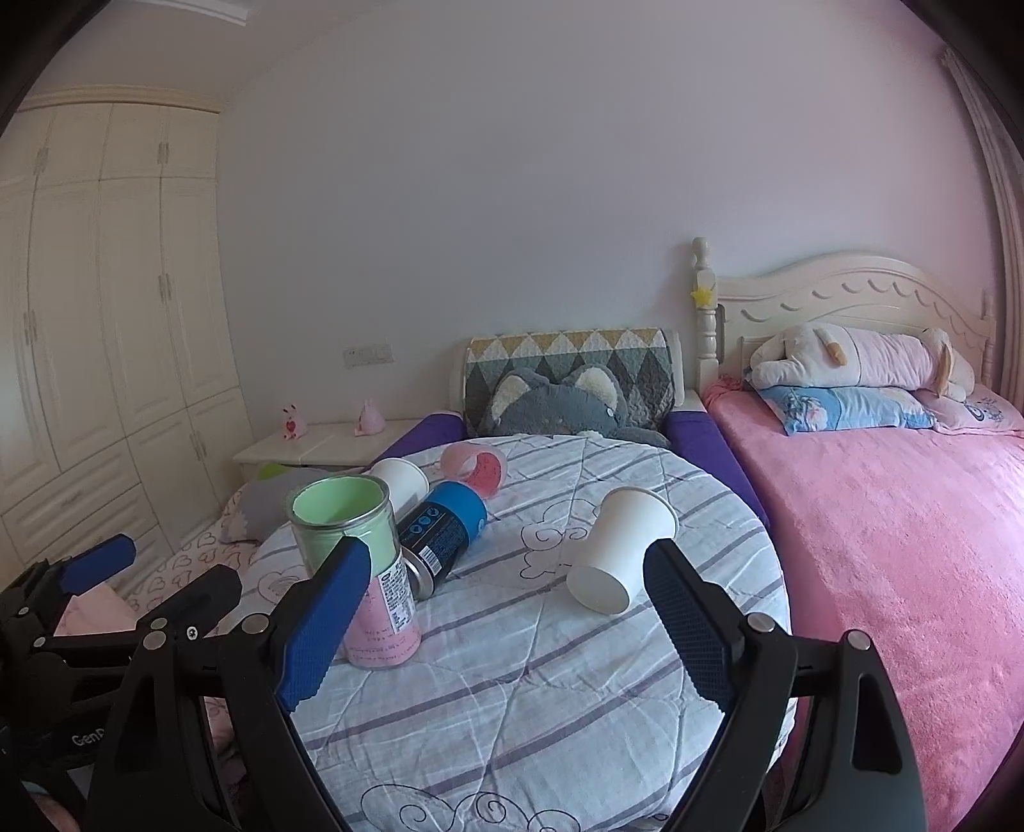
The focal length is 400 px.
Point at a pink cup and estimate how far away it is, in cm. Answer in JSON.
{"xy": [478, 466], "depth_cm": 46.9}
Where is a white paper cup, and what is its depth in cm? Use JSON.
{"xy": [622, 551], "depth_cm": 26.8}
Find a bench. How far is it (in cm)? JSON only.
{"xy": [543, 703], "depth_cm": 20.6}
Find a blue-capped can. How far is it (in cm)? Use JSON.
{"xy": [443, 532], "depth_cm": 33.1}
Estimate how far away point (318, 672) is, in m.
0.071
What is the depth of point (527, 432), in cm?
109.1
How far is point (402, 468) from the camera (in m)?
0.426
